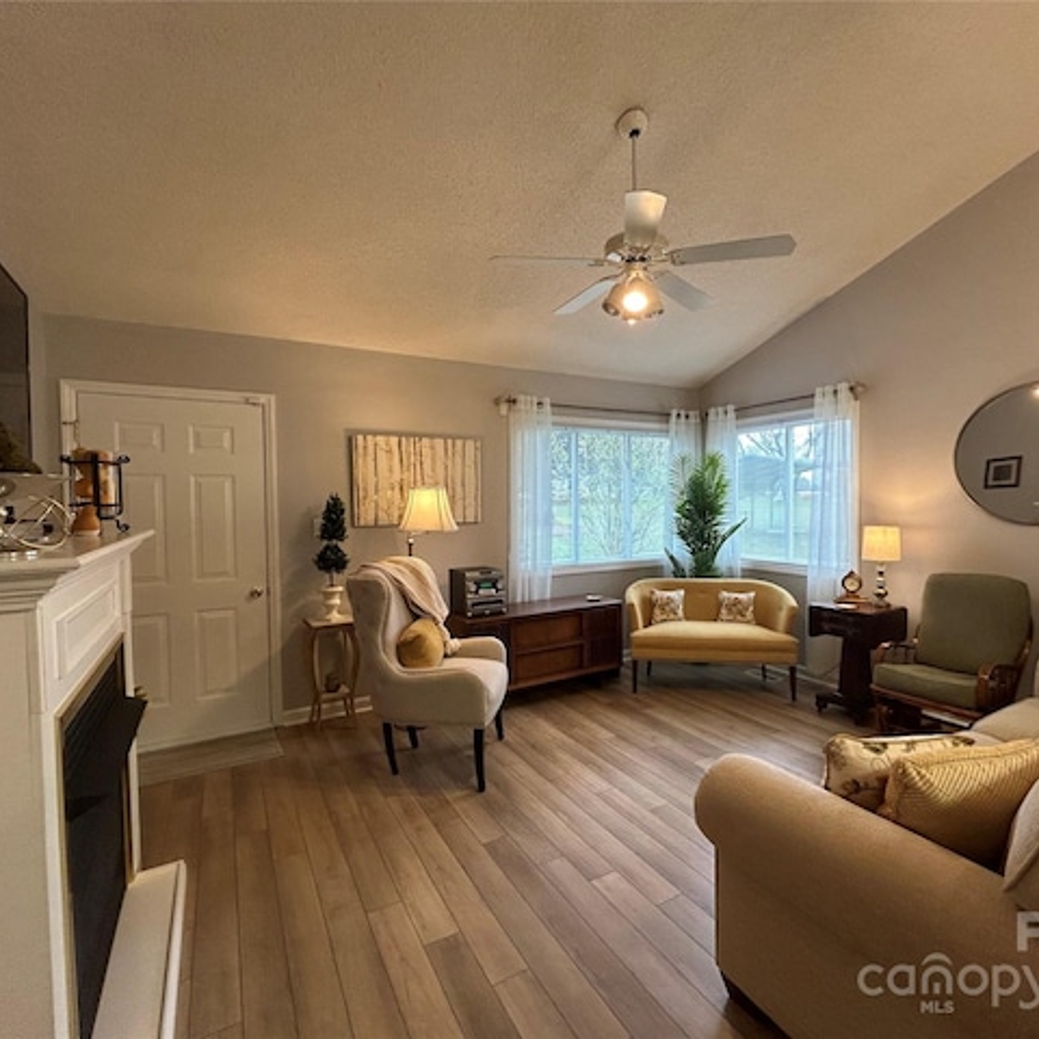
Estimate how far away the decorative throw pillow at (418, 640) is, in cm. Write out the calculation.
Opposite edges: (396, 643), (447, 643)
Physical size ≈ 25.8 cm
Size in pixels = 447 - 396 = 51 px
Focal length ≈ 570 px
Depth = focal length * physical size / size in pixels = 570 * 25.8 / 51 = 288.4 cm
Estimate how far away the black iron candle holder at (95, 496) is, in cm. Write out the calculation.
Opposite edges: (95, 449), (95, 533)
Physical size ≈ 25.3 cm
Size in pixels = 533 - 449 = 84 px
Depth = focal length * physical size / size in pixels = 570 * 25.3 / 84 = 171.7 cm
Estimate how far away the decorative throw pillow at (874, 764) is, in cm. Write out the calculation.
Opposite edges: (825, 744), (979, 744)
Physical size ≈ 38.0 cm
Size in pixels = 979 - 825 = 154 px
Depth = focal length * physical size / size in pixels = 570 * 38.0 / 154 = 140.6 cm
